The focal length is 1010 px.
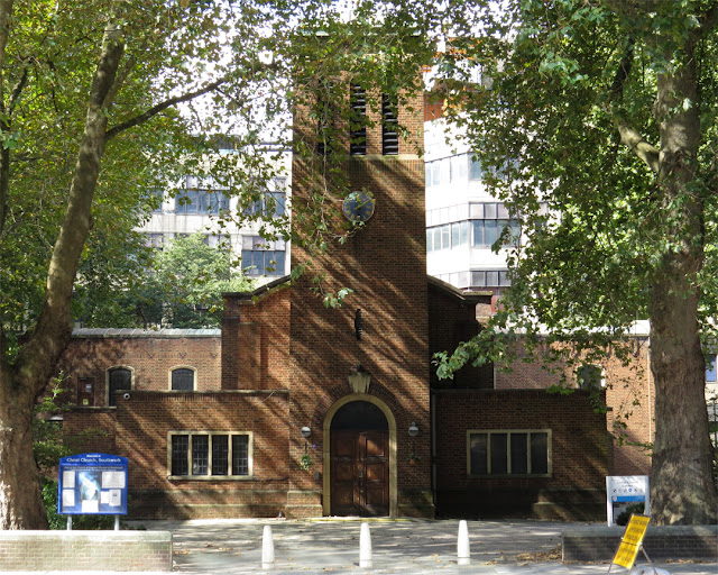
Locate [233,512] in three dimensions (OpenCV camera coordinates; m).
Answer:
(-3.48, 6.25, 28.00)

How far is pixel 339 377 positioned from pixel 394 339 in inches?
70.9

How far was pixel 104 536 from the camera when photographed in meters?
16.2

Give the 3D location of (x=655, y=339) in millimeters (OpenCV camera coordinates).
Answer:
(5346, 940, 18156)

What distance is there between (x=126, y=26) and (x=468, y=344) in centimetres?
854

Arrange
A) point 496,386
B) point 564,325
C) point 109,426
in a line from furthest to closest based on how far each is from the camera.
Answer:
point 496,386 > point 109,426 > point 564,325

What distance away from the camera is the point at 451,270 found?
6200 centimetres

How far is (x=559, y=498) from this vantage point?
28156 millimetres

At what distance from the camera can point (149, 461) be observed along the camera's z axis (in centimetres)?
2834

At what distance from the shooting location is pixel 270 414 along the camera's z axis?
2848cm

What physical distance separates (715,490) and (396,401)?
10.6m

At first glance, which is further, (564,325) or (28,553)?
(564,325)

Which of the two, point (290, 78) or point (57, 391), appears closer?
point (290, 78)

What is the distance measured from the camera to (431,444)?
27938 mm

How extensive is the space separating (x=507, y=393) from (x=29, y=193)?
1411 centimetres

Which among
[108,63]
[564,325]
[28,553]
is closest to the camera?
[28,553]

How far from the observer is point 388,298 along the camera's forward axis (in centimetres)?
2716

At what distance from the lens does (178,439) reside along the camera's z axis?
93.6 ft

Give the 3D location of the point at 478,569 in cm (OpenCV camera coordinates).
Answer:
(199, 470, 1678)

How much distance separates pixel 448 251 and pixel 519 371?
2099 centimetres

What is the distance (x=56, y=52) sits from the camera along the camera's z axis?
2094cm

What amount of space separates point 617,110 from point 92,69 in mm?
16249

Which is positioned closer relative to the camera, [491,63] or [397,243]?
[491,63]
